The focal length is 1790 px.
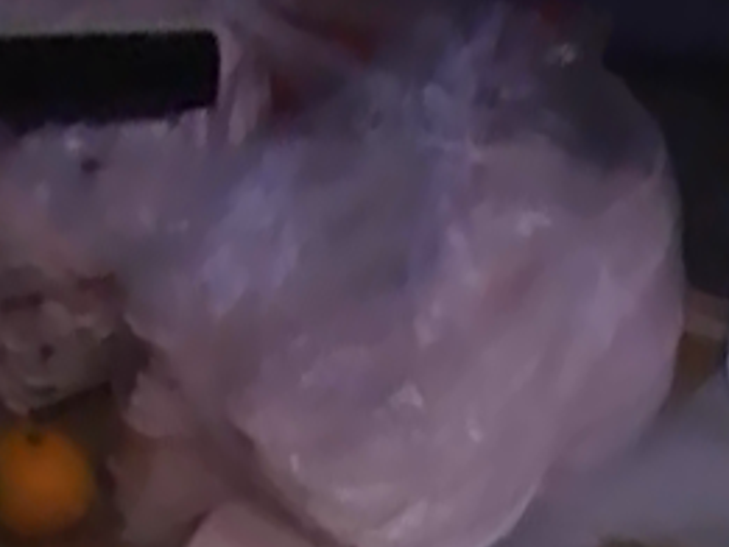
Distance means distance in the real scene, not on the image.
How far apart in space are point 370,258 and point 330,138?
0.391 ft

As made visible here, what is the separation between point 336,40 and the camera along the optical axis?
2.894 ft

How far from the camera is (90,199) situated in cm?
83.9

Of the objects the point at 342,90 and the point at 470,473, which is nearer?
the point at 470,473

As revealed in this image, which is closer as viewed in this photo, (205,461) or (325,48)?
(205,461)

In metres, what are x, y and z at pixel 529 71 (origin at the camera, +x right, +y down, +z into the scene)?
(0.082, -0.101, 0.888)

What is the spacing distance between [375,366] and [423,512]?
0.062m

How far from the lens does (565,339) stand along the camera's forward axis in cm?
78.6

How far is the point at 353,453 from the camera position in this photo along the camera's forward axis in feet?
2.327

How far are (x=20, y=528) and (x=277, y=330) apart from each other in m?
0.168

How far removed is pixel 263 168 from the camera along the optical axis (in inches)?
30.65

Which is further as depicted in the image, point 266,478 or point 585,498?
point 585,498

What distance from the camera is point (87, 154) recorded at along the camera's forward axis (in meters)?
0.856

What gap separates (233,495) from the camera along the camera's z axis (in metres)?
0.779

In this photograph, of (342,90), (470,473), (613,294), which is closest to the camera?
(470,473)

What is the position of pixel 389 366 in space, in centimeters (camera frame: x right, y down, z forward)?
(1.0, 3.8, 72.4)

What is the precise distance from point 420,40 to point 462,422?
0.943 feet

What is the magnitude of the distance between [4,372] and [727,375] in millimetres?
358

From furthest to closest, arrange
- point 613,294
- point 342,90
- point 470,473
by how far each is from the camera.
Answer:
point 342,90, point 613,294, point 470,473

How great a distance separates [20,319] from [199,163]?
115 mm

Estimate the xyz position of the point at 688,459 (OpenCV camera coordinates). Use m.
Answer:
(0.160, 0.092, 0.880)

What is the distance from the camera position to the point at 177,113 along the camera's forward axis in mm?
865

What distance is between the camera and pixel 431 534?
71.2cm
